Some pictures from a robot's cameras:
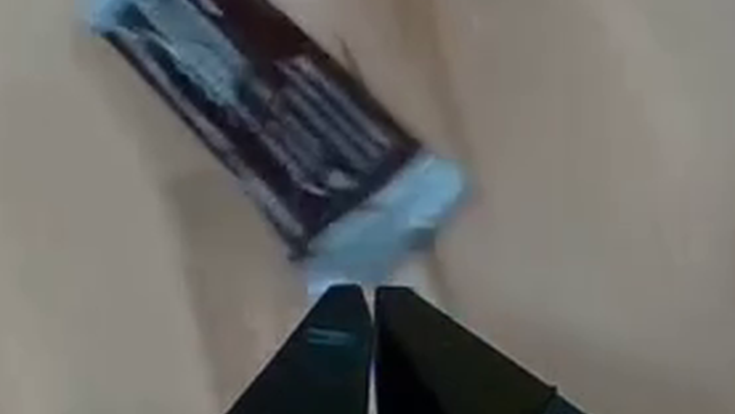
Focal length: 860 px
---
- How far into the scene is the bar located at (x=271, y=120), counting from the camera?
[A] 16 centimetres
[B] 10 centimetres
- A
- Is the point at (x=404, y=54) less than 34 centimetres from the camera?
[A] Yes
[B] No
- A
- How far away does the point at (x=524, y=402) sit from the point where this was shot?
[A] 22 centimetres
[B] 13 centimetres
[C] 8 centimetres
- C
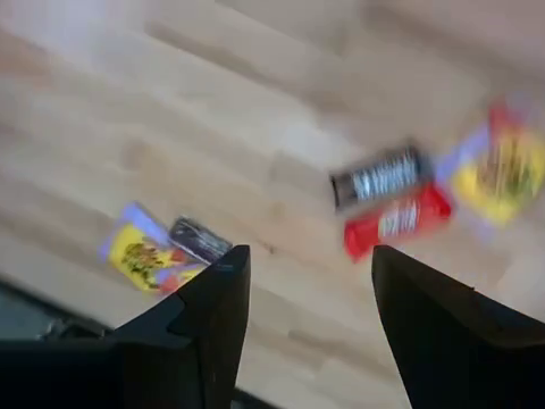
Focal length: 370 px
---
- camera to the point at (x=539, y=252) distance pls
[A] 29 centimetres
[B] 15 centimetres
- A
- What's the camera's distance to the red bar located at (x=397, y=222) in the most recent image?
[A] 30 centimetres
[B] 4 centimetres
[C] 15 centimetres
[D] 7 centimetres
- A
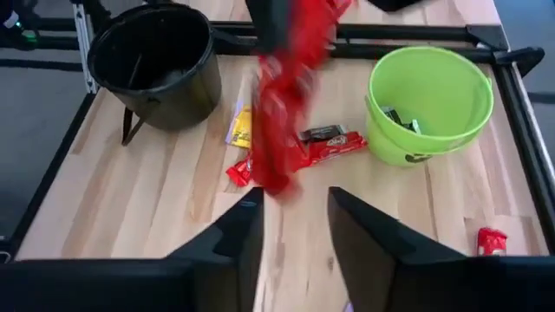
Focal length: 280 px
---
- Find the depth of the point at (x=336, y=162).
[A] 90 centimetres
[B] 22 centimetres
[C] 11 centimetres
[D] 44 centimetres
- D
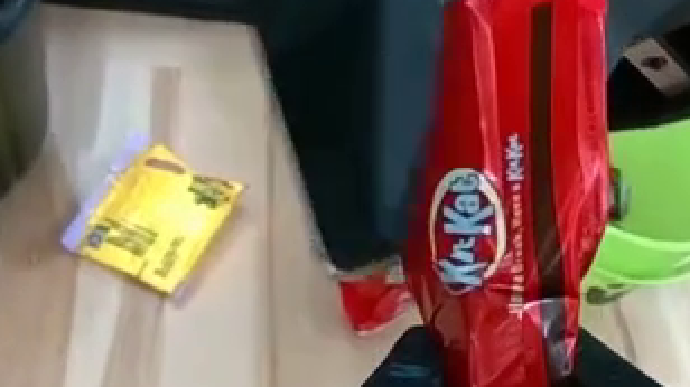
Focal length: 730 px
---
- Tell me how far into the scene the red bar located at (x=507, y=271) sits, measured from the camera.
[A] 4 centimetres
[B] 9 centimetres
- B
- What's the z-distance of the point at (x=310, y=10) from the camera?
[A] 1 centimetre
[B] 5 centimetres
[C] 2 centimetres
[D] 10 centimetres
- D
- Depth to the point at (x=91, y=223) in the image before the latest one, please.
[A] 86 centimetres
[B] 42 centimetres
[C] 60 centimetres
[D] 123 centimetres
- B
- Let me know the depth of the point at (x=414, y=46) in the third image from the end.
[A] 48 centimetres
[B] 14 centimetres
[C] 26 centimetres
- C
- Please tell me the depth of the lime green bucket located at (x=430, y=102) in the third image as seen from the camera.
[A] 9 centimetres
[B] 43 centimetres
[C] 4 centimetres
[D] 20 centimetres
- B
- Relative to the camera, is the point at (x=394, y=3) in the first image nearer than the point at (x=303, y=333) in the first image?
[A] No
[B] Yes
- A
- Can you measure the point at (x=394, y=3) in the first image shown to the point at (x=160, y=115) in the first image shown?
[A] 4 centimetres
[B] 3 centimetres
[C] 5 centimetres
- C
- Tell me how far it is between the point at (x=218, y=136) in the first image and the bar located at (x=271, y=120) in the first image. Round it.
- 1 centimetre
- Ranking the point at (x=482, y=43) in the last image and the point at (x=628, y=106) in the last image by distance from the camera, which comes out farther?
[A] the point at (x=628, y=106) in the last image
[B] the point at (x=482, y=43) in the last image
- A
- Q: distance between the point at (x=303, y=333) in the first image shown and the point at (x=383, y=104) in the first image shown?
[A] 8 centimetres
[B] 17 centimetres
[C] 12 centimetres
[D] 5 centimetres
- A
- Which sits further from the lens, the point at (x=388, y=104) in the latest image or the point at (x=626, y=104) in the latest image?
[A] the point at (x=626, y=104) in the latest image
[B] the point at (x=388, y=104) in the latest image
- A
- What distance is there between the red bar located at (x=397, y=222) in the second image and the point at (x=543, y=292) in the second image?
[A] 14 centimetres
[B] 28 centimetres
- A
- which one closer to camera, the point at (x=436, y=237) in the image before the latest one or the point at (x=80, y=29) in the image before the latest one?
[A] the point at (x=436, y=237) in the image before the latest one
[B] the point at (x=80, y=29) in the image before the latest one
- A
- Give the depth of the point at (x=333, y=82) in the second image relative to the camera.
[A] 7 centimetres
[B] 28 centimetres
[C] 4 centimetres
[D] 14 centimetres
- B
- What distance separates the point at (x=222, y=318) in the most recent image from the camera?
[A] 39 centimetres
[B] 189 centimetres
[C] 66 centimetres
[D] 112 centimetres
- A
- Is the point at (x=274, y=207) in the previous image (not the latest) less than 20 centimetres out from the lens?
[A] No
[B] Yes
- A
